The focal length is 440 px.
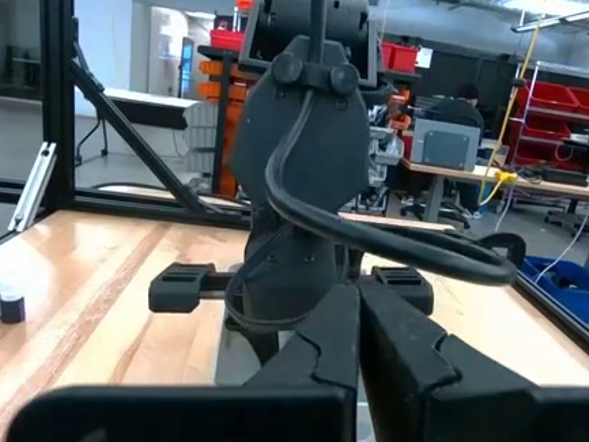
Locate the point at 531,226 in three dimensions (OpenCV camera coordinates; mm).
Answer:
(2094, 49, 3799)

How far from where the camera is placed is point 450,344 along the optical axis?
0.069 m

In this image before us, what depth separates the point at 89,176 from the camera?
328.0cm

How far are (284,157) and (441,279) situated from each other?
531 millimetres

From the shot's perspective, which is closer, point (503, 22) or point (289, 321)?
point (289, 321)

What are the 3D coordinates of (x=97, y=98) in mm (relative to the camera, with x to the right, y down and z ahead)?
(-300, -187, 683)

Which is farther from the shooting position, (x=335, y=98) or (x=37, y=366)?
(x=37, y=366)

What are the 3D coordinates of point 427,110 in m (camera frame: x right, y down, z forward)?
(0.704, -0.580, 2.293)

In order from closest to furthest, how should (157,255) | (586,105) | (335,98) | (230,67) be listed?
(335,98) < (157,255) < (230,67) < (586,105)

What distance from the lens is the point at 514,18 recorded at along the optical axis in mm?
4221

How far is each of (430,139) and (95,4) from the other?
371.7 cm

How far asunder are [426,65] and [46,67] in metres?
3.946

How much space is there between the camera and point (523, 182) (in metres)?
2.284

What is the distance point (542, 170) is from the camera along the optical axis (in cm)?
249.0

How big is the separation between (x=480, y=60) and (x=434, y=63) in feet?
1.428

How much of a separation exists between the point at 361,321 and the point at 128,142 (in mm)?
690

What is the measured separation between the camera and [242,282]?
23.9 cm

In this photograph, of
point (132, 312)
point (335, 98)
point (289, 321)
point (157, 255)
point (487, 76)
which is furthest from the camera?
point (487, 76)

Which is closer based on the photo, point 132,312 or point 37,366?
point 37,366

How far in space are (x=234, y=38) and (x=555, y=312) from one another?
227.2 centimetres

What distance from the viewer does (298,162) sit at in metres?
0.194

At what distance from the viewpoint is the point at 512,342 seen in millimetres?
499

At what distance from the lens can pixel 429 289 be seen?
0.907ft
